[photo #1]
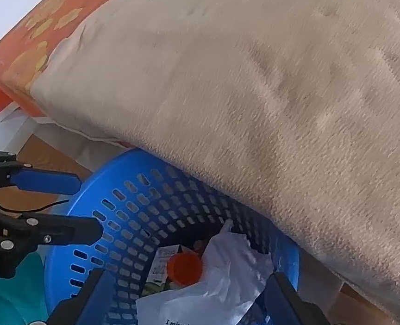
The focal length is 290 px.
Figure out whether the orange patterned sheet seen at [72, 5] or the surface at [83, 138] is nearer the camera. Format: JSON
{"value": "orange patterned sheet seen at [72, 5]"}
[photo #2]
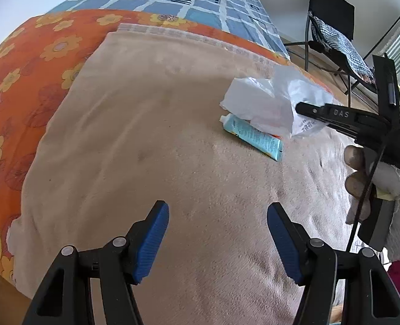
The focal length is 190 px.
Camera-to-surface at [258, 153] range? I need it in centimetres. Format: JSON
{"value_cm": 26.3}
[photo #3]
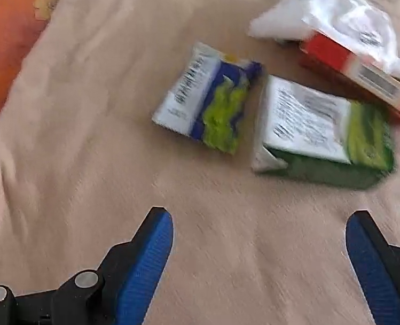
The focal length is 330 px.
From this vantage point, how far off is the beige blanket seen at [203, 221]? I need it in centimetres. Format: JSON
{"value_cm": 23.0}
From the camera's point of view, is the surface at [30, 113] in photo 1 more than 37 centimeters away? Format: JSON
{"value": true}
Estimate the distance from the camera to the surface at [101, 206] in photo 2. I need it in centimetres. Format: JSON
{"value_cm": 17.8}
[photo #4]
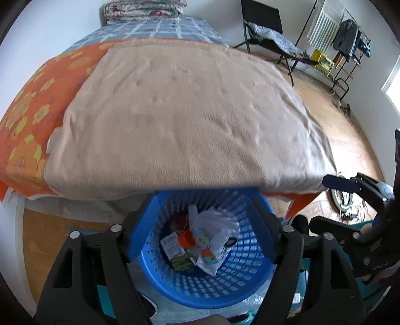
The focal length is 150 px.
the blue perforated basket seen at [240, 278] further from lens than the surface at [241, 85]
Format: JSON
{"value": false}
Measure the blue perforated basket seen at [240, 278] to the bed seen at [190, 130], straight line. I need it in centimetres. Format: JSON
{"value_cm": 30.4}
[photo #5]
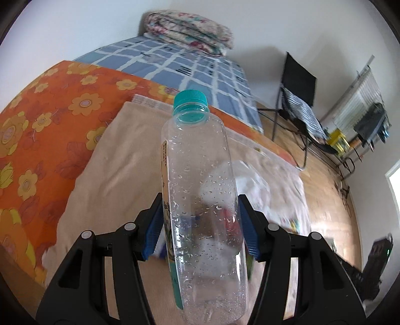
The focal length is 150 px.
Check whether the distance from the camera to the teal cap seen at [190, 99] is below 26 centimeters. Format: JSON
{"value": true}
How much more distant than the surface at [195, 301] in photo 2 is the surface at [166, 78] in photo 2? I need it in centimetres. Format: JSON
{"value_cm": 11.1}
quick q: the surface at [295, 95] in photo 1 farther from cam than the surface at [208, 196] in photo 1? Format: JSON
{"value": false}
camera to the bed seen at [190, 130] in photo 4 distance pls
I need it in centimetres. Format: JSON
{"value_cm": 24.4}
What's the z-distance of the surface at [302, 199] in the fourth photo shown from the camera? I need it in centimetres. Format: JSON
{"value_cm": 44.3}
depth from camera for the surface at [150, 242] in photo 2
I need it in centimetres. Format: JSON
{"value_cm": 8.8}
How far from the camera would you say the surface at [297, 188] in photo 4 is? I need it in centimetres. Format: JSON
{"value_cm": 28.9}
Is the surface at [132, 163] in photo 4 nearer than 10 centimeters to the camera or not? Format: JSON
{"value": false}
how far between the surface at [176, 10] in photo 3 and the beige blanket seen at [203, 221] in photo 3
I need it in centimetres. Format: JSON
{"value_cm": 22.9}
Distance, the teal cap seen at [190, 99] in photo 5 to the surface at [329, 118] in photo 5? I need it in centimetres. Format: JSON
{"value_cm": 211.5}
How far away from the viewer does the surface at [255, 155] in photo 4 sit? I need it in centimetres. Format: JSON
{"value_cm": 24.7}
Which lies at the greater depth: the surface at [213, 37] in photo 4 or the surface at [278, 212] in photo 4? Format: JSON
{"value": "surface at [213, 37] in photo 4"}
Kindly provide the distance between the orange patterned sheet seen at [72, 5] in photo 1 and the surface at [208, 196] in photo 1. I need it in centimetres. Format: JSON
{"value_cm": 49.3}
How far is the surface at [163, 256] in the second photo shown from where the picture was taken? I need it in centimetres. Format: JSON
{"value_cm": 17.6}
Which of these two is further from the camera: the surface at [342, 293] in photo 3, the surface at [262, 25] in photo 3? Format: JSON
{"value": "surface at [262, 25] in photo 3"}
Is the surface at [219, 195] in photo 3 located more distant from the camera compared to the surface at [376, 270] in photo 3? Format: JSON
{"value": true}
